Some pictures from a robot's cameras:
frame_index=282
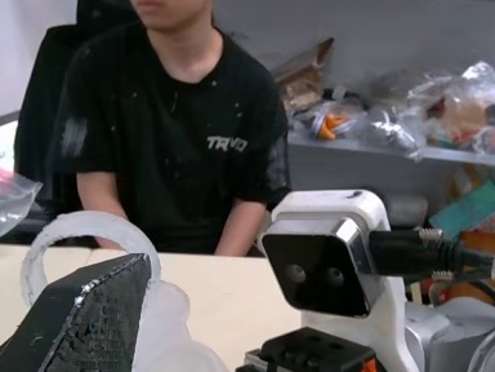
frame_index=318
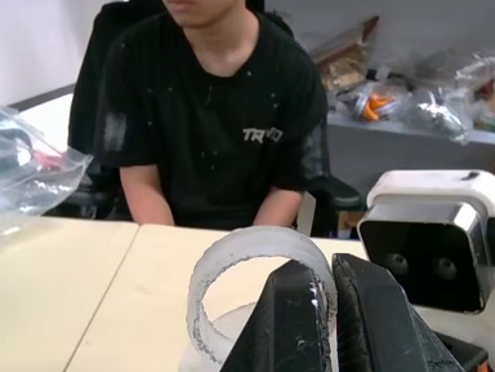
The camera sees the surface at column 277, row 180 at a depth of 959 millimetres.
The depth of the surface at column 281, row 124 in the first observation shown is 970 millimetres.
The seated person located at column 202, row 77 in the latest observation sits 914 millimetres from the camera.
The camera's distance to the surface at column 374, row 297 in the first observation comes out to 186 millimetres.
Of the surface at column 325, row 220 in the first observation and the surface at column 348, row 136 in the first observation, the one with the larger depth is the surface at column 348, row 136 in the first observation.
